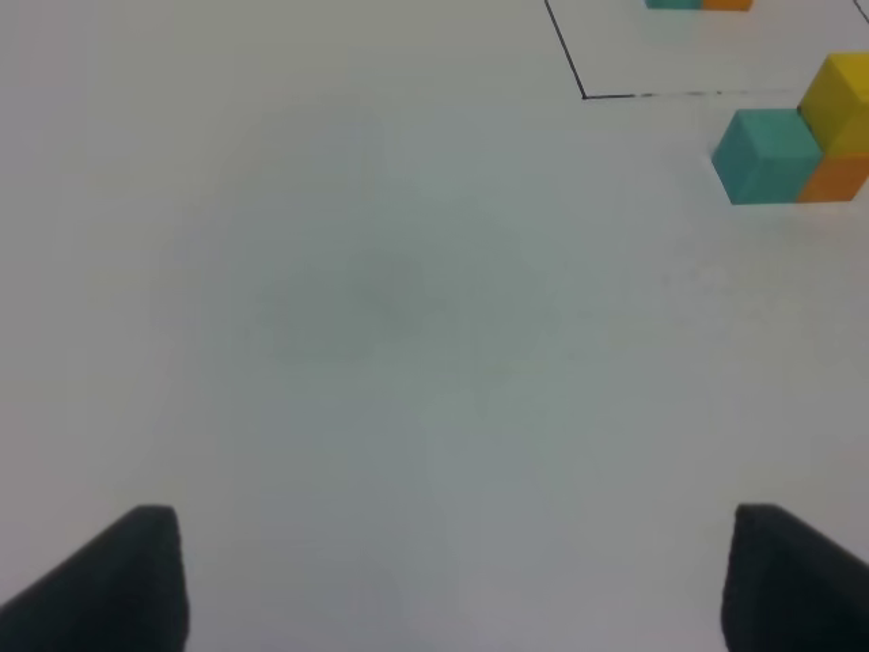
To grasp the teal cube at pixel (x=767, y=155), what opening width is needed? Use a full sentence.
Side to side, the width of the teal cube at pixel (x=767, y=155) is about 6.2cm.
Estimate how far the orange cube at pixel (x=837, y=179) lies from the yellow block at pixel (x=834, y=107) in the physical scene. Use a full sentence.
A string stretched from the yellow block at pixel (x=834, y=107) to the orange cube at pixel (x=837, y=179) would measure 4.8cm.
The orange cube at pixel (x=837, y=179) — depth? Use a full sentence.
In this image, the depth of the orange cube at pixel (x=837, y=179) is roughly 49.2cm.
